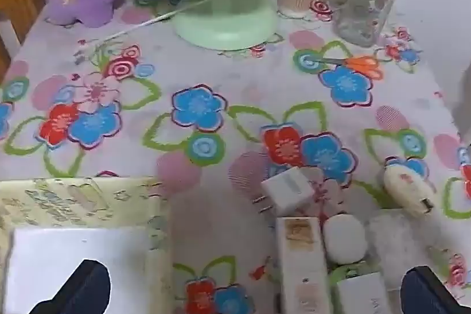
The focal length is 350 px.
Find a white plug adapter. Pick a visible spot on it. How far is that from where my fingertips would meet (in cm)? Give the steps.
Where the fingertips would meet: at (252, 254), depth ≈ 13.1 cm
White plug adapter: at (285, 192), depth ≈ 37.1 cm
Forward = object depth − fingertip depth = 37.1 − 13.1 = 24.0 cm
Right of the fingertips ≈ 3.5 cm
Down from the fingertips ≈ -0.3 cm
Straight-line distance = √(forward² + right² + down²) = √(24.0² + 3.5² + (-0.3)²) = 24.3 cm
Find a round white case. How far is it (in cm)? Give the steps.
Position in the image: (345, 236)
Edges: (340, 214), (350, 264)
Size in the image = √((350 − 340)² + (264 − 214)²) = 51 px
Actual size ≈ 5.5 cm
Distance from the camera = focal length × actual size ÷ size in the image = 350 × 5.5 ÷ 51 = 37.7 cm
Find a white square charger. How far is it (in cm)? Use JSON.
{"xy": [364, 303], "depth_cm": 30.4}
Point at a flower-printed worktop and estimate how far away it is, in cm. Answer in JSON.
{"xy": [191, 83], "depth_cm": 47.4}
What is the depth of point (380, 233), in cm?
35.9
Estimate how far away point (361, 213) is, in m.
0.393
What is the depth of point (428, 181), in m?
0.428
